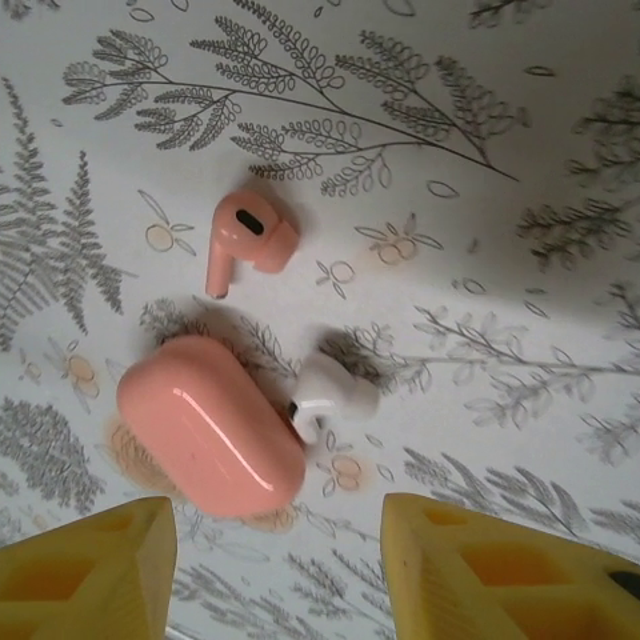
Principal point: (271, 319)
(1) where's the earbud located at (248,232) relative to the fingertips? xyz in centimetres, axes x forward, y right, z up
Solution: (2.5, -0.6, 5.5)
